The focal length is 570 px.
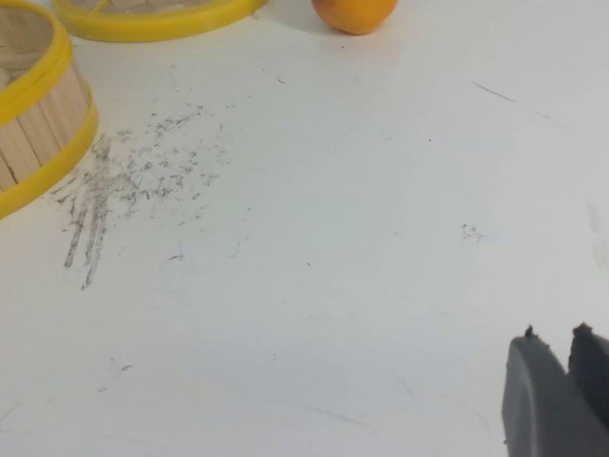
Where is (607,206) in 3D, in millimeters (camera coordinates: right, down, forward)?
(165, -12, 309)

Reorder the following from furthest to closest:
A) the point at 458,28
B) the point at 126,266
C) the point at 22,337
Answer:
1. the point at 458,28
2. the point at 126,266
3. the point at 22,337

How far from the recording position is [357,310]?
275mm

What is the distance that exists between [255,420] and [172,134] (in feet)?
0.768

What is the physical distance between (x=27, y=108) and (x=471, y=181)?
0.864 feet

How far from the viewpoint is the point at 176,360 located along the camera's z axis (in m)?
0.265

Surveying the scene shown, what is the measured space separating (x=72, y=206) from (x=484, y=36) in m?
0.339

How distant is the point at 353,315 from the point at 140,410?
4.06 inches

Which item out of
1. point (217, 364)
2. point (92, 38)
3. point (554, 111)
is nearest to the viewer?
point (217, 364)

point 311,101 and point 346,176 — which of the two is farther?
point 311,101

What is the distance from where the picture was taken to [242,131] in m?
0.400

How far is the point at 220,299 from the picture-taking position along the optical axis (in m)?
0.289

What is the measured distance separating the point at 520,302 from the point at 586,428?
0.195 metres

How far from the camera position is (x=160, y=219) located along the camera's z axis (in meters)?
0.340

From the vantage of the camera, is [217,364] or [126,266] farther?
[126,266]

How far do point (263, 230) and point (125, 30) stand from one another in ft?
0.973

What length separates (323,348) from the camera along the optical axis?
26.0 centimetres

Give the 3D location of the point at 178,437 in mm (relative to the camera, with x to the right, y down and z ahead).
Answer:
(-51, 85, 236)

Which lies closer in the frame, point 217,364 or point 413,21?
point 217,364

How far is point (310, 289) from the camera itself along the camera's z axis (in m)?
0.288

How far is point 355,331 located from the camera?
26.6 centimetres

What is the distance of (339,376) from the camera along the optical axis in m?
0.249

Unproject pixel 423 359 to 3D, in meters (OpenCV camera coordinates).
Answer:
(0.052, 0.058, 0.250)
